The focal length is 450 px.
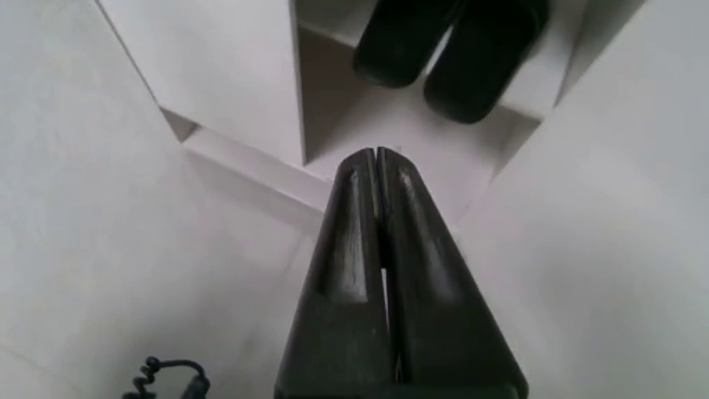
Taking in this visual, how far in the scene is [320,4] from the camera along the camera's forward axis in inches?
20.23

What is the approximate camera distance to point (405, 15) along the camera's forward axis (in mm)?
472

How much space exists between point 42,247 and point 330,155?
1.677 ft

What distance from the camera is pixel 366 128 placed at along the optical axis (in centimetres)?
69.7

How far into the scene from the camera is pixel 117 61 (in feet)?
2.913

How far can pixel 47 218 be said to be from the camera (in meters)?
0.761

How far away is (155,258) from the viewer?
0.741m

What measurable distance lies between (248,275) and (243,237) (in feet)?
0.208

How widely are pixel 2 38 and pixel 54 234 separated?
0.482 m

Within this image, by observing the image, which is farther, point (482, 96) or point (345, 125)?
point (345, 125)

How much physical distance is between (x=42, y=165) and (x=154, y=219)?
24.4 centimetres

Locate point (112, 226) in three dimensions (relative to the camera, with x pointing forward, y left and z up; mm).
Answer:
(757, 408, -46)

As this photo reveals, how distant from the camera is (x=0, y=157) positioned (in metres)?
0.804

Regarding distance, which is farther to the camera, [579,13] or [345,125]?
[345,125]

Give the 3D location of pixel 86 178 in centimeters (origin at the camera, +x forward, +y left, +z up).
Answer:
(78.9, 47.4, 3.8)

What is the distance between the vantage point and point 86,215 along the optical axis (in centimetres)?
76.2

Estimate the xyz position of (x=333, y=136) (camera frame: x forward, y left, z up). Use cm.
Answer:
(69.5, 3.4, 9.7)

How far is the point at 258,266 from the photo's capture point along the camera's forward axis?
0.737 metres

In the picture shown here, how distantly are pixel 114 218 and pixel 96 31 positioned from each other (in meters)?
0.422

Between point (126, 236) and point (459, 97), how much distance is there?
59.2 centimetres

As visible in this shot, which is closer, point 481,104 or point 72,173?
point 481,104
